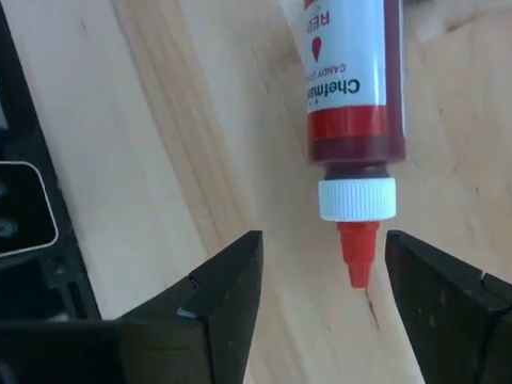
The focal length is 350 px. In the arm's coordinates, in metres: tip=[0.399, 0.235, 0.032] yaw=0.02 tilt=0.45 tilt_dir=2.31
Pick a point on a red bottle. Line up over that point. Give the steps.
Red bottle: pixel (346, 91)
Spot straight below the gripper: (340, 242)
Error right in the picture ≈ 0.004 m
Error up in the picture ≈ 0.050 m
Picture right, in the arm's axes = (cos(yaw), sin(yaw)) = (cos(0.02), sin(0.02)) = (1.000, 0.020)
Picture up, in the arm's axes = (-sin(yaw), cos(yaw)) = (-0.020, 1.000)
Move = error right * picture right + error up * picture up = 0.004 * (1.000, 0.020) + 0.050 * (-0.020, 1.000) = (0.003, 0.050) m
Target = tip + move = (0.399, 0.235) + (0.003, 0.050) = (0.402, 0.285) m
Distance to move = sqrt(0.003^2 + 0.050^2) = 0.050 m
Lined up before the move (within 0.02 m)? 0.050 >= 0.02, so no
